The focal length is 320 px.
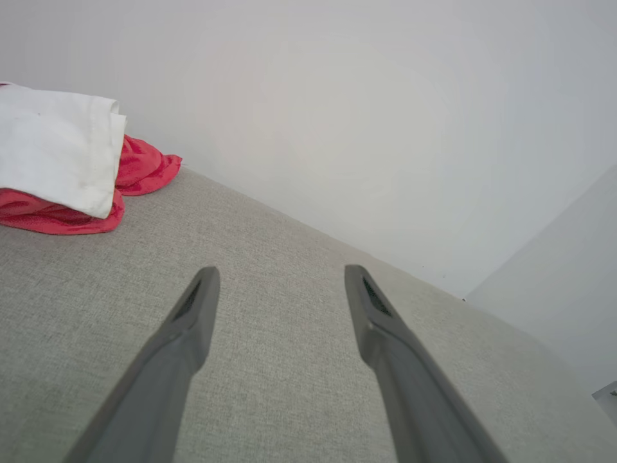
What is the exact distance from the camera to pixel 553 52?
1.585 ft

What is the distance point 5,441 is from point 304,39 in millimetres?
499

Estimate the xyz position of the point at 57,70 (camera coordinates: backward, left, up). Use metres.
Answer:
(-0.423, 0.376, 0.242)

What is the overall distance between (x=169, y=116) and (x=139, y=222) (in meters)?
0.297

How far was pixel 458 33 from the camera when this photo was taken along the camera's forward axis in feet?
1.485

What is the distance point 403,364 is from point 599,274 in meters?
1.141

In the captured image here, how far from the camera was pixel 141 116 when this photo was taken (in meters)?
0.475

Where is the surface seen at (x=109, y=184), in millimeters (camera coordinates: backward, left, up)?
(-202, 136, 32)

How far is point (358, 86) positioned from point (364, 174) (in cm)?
15.5

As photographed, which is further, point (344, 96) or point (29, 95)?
point (344, 96)

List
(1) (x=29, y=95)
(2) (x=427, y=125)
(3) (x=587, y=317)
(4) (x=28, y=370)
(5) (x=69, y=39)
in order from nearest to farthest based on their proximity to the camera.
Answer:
(4) (x=28, y=370) < (1) (x=29, y=95) < (5) (x=69, y=39) < (2) (x=427, y=125) < (3) (x=587, y=317)

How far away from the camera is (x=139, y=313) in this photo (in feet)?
0.645

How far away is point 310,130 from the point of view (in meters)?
0.518

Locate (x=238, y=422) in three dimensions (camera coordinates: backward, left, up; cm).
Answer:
(-17.6, 4.0, -10.8)

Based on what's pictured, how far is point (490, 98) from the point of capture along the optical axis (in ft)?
1.689

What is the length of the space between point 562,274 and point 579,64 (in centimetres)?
59.3

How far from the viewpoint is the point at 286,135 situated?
0.518 metres

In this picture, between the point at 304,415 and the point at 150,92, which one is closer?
the point at 304,415

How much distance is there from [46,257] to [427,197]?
0.594 meters

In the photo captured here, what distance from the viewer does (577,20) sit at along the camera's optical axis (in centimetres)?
46.0

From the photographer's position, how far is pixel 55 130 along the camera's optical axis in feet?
0.595

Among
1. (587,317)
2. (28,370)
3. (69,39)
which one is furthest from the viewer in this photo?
(587,317)
